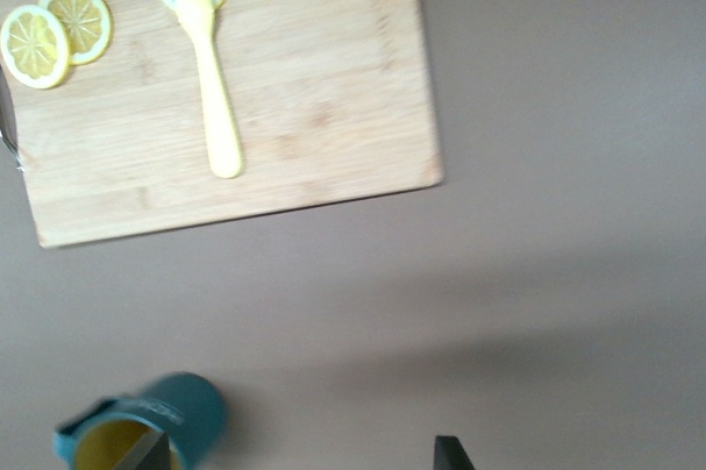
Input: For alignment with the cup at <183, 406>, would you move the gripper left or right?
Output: left
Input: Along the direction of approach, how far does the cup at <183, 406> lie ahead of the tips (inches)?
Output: roughly 6.6 inches
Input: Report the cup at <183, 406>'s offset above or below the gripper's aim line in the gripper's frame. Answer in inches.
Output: 2.1 inches down
